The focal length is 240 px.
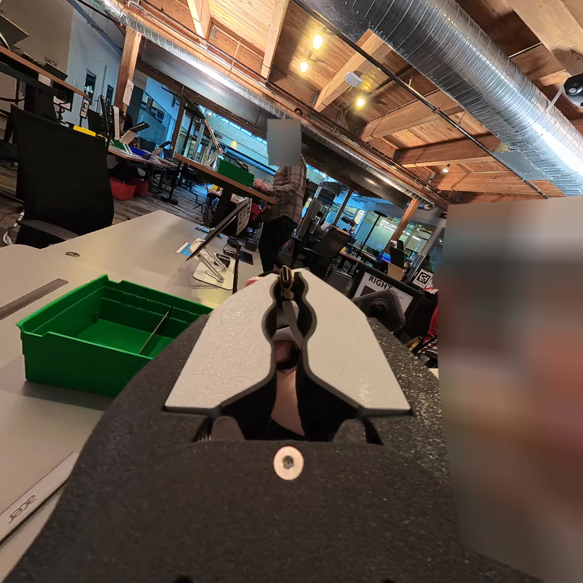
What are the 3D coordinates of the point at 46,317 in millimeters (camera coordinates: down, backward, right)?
(39, -367, -367)

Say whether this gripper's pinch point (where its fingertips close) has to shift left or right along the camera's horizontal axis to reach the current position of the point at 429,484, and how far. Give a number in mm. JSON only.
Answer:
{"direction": "right", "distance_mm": 27}

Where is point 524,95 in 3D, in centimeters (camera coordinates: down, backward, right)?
(-171.3, -213.7, 203.4)

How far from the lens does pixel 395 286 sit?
0.827 meters

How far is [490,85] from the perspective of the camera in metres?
2.086

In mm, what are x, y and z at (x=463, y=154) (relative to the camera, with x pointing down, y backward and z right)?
(-2455, -4390, 3087)

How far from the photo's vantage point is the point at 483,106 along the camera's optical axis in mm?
2283

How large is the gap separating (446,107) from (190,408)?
15.429 feet

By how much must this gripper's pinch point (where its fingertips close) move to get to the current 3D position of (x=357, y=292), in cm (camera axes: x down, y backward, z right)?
(1.3, -78.2, 25.2)

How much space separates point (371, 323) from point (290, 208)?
2357 millimetres

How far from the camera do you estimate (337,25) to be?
2069 millimetres

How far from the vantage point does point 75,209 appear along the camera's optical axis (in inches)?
47.46

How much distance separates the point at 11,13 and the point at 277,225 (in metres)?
6.237

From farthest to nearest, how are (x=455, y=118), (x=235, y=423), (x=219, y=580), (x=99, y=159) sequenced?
(x=455, y=118) → (x=99, y=159) → (x=235, y=423) → (x=219, y=580)

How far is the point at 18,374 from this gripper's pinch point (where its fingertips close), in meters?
0.474

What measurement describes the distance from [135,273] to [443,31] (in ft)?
8.897

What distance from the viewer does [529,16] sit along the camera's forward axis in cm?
169.8

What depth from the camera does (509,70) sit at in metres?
2.030

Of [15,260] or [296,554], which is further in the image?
[15,260]

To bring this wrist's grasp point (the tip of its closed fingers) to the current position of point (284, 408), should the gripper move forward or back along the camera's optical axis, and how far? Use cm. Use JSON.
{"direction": "forward", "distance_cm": 20.0}

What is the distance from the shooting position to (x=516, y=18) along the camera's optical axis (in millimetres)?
2260

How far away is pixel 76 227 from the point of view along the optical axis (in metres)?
1.228

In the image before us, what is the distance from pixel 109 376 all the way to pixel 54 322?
0.422 ft

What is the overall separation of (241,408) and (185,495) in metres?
0.023

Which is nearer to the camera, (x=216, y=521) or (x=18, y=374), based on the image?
(x=216, y=521)

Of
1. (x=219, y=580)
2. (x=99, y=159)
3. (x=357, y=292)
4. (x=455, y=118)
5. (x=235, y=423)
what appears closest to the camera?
(x=219, y=580)

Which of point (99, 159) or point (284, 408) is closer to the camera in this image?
point (284, 408)
